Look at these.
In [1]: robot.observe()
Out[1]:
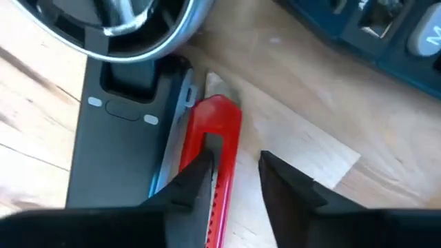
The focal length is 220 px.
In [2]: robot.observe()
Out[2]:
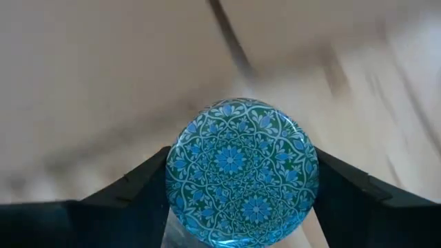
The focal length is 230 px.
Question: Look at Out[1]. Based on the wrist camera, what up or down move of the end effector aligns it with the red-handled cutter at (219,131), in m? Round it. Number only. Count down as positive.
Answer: -0.02

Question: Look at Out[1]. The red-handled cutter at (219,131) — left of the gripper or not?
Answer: Yes.

